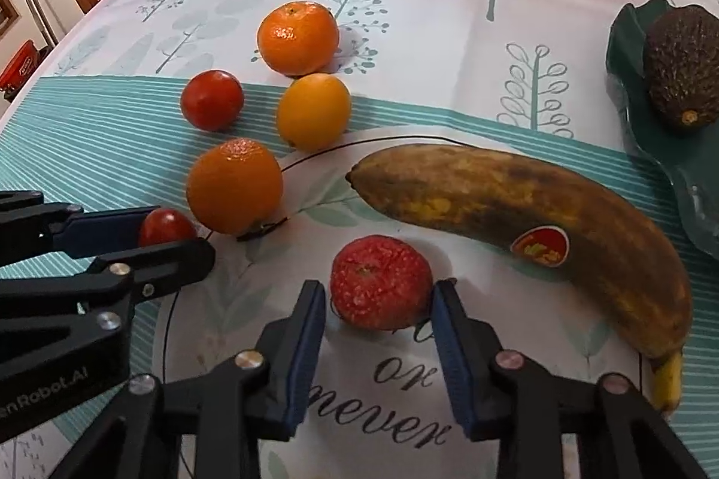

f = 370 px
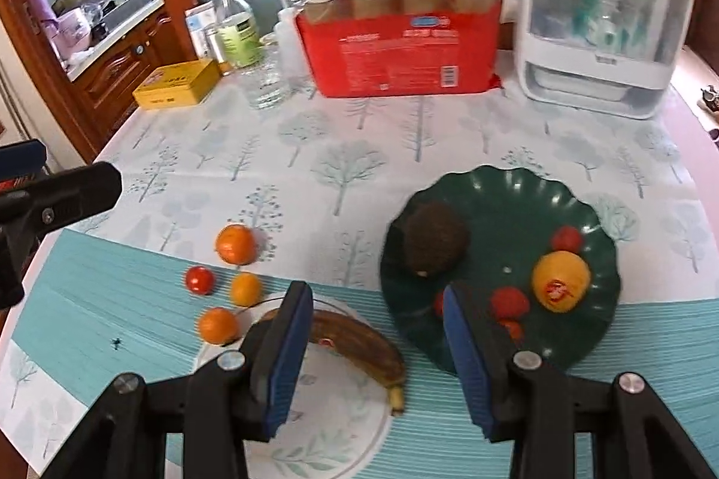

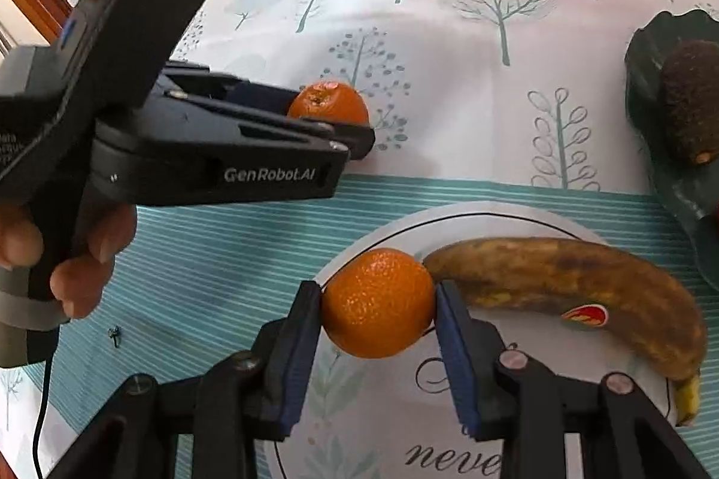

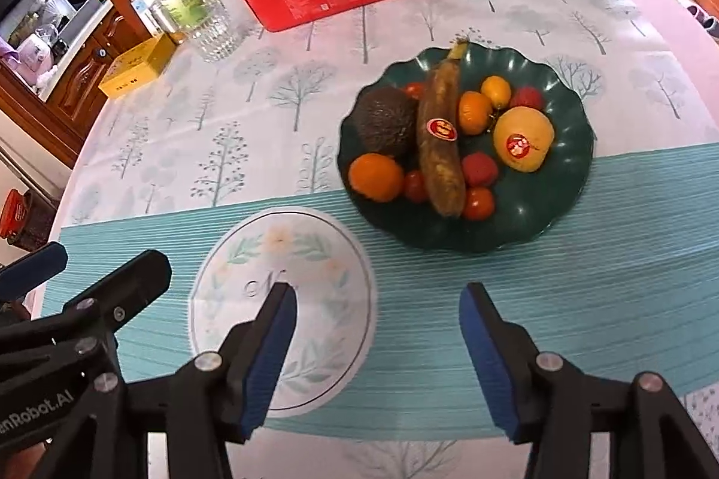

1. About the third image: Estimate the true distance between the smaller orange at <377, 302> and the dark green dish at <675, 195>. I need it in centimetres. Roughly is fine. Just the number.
15
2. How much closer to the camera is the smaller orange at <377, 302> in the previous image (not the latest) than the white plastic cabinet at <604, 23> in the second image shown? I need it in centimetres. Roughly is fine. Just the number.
29
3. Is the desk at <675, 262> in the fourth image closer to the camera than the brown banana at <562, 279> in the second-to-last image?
No.
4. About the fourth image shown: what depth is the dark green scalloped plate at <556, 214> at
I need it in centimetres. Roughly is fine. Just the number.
26
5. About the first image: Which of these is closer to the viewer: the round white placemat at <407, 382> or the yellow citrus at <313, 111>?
round white placemat
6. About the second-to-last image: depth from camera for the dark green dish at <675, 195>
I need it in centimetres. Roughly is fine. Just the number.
14
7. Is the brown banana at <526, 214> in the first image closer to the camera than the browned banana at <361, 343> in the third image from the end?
Yes.
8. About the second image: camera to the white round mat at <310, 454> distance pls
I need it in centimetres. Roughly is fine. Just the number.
25
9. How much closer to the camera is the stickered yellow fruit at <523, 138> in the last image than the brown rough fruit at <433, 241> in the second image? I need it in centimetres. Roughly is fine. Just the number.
5
